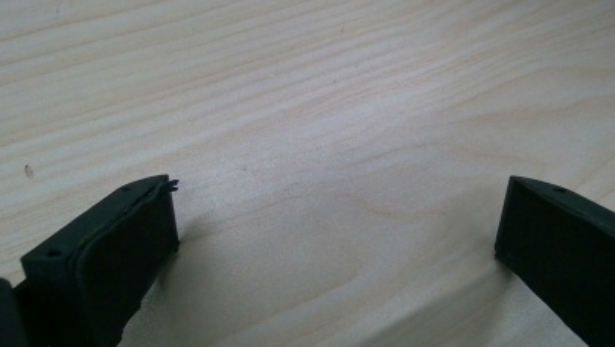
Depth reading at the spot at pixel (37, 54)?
The estimated depth of the spot at pixel (37, 54) from the camera is 5.2 in.
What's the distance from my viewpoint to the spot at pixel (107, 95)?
In camera coordinates, the spot at pixel (107, 95) has a depth of 4.8 in.
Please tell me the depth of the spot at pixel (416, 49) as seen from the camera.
The distance from the camera to the spot at pixel (416, 49) comes out to 5.2 in.
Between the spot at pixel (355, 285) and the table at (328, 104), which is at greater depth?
In terms of distance to the camera, between the spot at pixel (355, 285) and the table at (328, 104) the larger belongs to the table at (328, 104).
